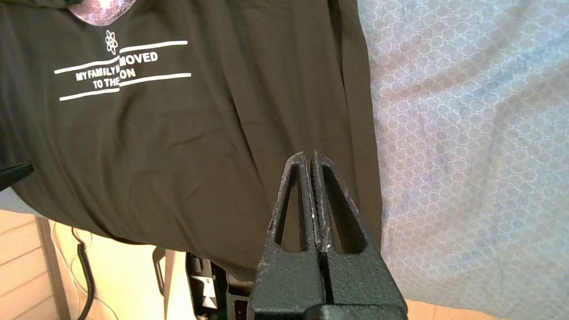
Camera distance of pixel (403, 167)? Tell me briefly.
21.5 cm.
How much is the distance from pixel (403, 167) to pixel (546, 97)? Tell me briefly.
9.4 cm
How far from the camera would you say pixel (103, 150) is? Tell me briefly.
About 28.9 cm.
Okay, pixel (546, 97) versus pixel (172, 118): which one's closer to the camera? Answer in a sentence.
Pixel (546, 97) is the nearer one.
Please tell me the depth of pixel (275, 160) as seen from the camera. Tell me briefly.
About 24.2 cm from the camera.
